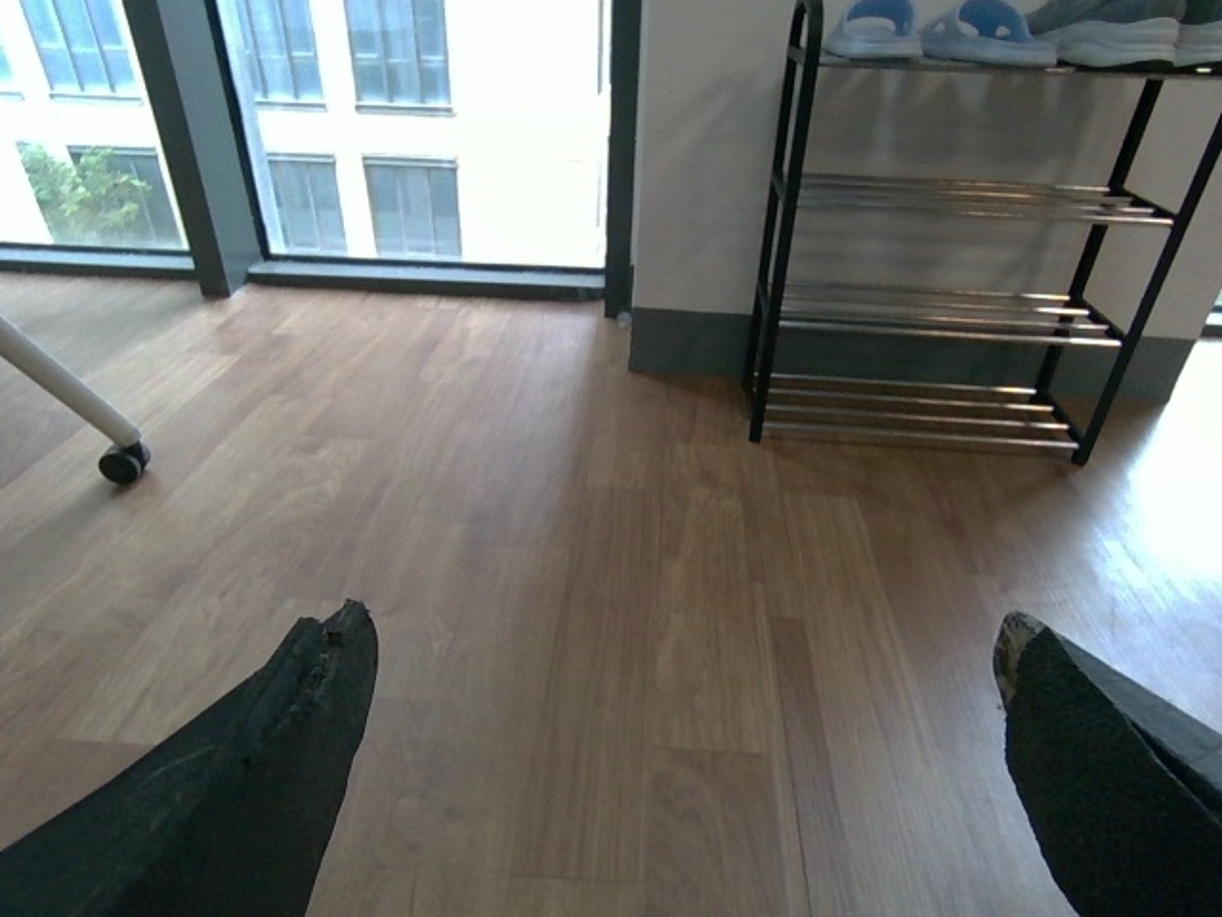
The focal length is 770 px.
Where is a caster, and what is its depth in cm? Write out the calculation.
Position in the image: (121, 463)
Edge pixels: (107, 478), (142, 443)
Size in the image = √((142 − 107)² + (478 − 443)²) = 49 px
Real size ≈ 6.4 cm
Depth = focal length × real size ÷ size in the image = 770 × 6.4 ÷ 49 = 100.6 cm
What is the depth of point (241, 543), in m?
0.919
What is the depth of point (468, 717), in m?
0.706
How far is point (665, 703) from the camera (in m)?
0.722
